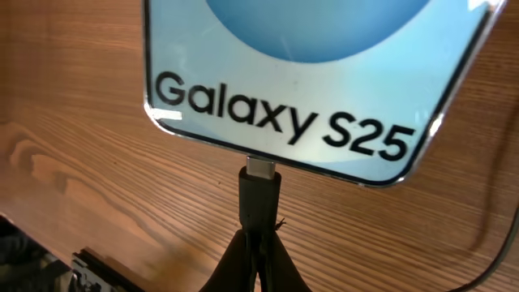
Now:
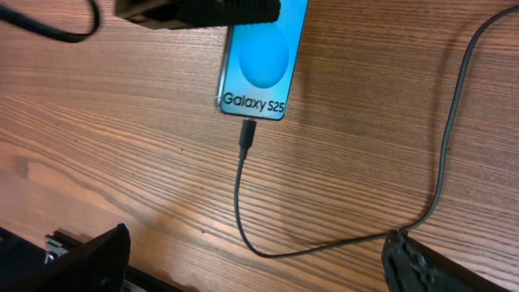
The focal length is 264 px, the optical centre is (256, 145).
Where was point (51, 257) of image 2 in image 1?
[75, 276]
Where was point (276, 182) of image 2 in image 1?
[316, 227]
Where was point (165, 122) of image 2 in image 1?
[206, 154]
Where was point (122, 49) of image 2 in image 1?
hidden
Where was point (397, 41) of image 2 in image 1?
[462, 94]
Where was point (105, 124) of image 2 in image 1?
[146, 150]
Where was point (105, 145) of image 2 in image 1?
[143, 170]
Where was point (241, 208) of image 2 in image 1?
hidden
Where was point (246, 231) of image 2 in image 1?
hidden
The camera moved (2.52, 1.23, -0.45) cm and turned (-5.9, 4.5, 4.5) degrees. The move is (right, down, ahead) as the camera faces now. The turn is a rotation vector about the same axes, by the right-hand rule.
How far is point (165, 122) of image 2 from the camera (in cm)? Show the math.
In image 1: (206, 154)
Lens distortion: small
Corrected for the turn = (206, 154) rotated by (5.9, -4.5, -4.5) degrees = (184, 132)
Shift in x = 184 - 165 = 19 px
Pixels from centre = 184 - 256 = -72 px
Depth = (focal length × move right - pixels from centre × move ahead) / shift = (264 × 2.52 - (-72) × (-0.45)) / 19 = (665.28 - 32.4) / 19 = 632.88 / 19 = 33.3 cm
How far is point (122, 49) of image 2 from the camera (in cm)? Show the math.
In image 1: hidden, so can't triangulate
Estimated depth ≈ 33.1 cm
